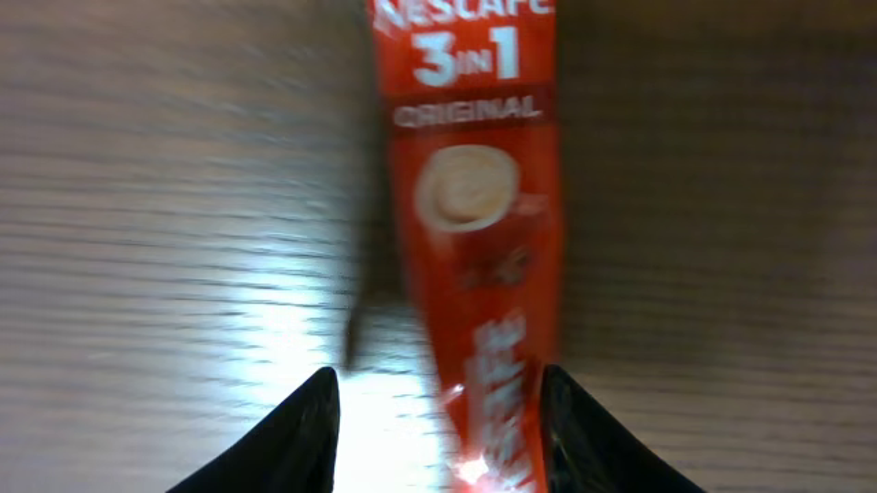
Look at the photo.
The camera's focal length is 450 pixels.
Before approaching the long red packet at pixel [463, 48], the arm must first move 1 centimetre right and 7 centimetres up.
The long red packet lies ahead of the gripper tips, along the gripper axis, by 1 centimetre.
